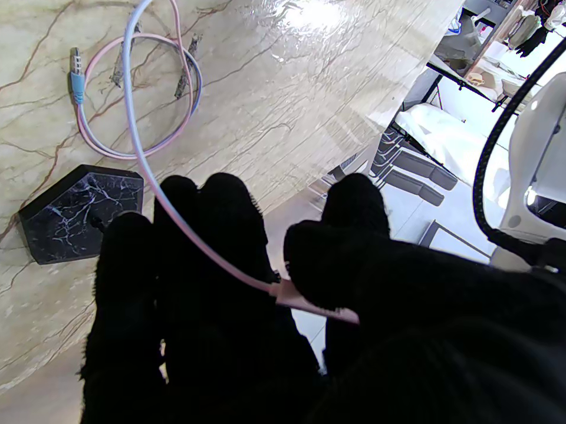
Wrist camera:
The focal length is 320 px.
> Report the depth value at the point at (404, 118). Give it in metres. A rough figure will do. Just the number.
4.35
> The point at (78, 207) nearer to the lens than the point at (13, 109)? Write 1 for yes and 0 for no.
0
> Along the viewing direction, how far away is the point at (385, 108)? Give it in metres. A rough figure will do. Just the number.
0.82
> Quick one: depth of the point at (21, 32)? Give it in metres. A rough figure will do. Just the number.
0.15
> Distance between the point at (21, 32) and the point at (404, 118) please
Give it in metres. A rough figure will do. Just the number.
4.70
> Would you say the point at (307, 128) is behind the point at (77, 240), depth-wise, from the camera's view? Write 1 for yes and 0 for no.
1
> how far the point at (13, 109) from the point at (78, 207)
Give it in metres. A rough figure will do. Just the number.
0.08
